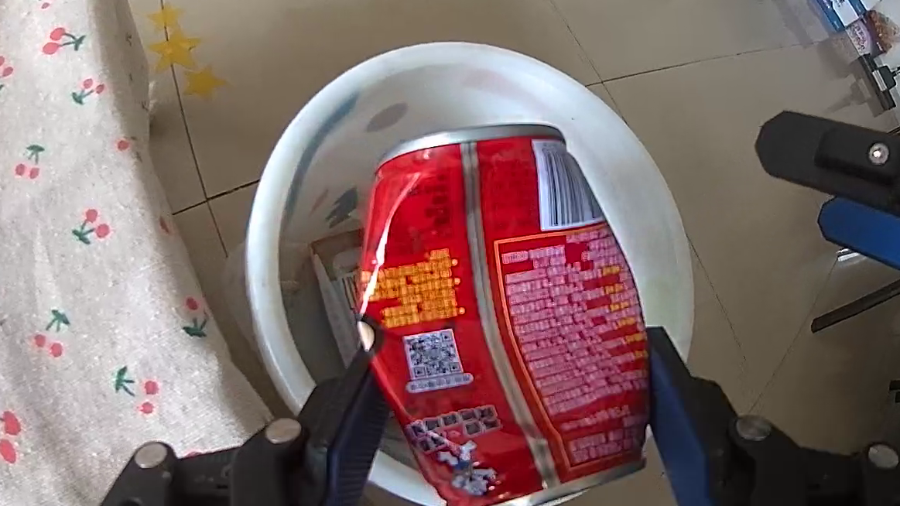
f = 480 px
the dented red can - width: 5.6 cm.
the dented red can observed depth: 9.6 cm.
